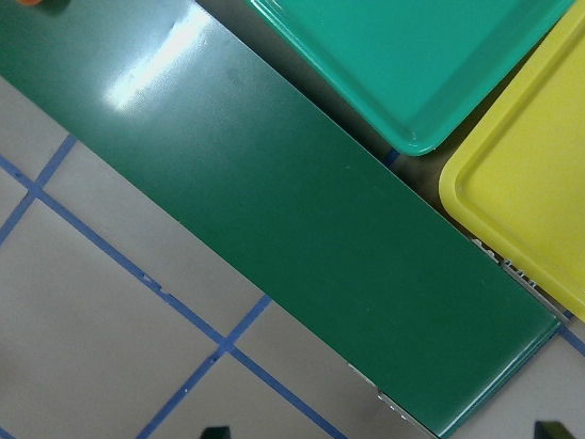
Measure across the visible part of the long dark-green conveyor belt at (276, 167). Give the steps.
True size: about 14.7 cm
Edge pixels: (210, 247), (322, 112)
Apparent size = sqrt((322 - 210)^2 + (247 - 112)^2) = 175 px
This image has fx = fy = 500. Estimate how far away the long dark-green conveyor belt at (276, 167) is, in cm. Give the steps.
Depth = focal length * true size / apparent size = 500 * 14.7 / 175 = 42.0 cm
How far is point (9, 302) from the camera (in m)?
0.52
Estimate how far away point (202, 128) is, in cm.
40.9
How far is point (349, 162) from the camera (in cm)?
40.8
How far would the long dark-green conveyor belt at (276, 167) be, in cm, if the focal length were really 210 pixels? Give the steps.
Depth = focal length * true size / apparent size = 210 * 14.7 / 175 = 17.6 cm
